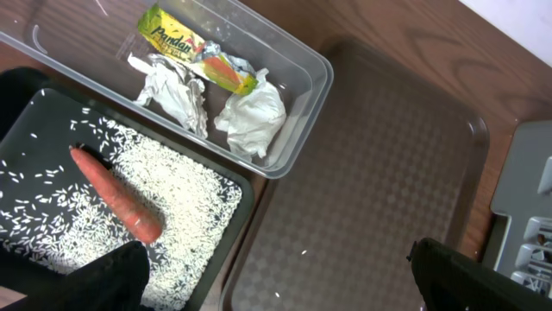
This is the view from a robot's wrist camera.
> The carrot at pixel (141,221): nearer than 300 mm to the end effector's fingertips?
Yes.
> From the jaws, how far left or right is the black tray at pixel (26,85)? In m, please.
left: 0.253
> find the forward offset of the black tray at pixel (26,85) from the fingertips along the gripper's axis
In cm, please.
21.0
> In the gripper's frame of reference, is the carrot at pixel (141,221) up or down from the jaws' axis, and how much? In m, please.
down: 0.119
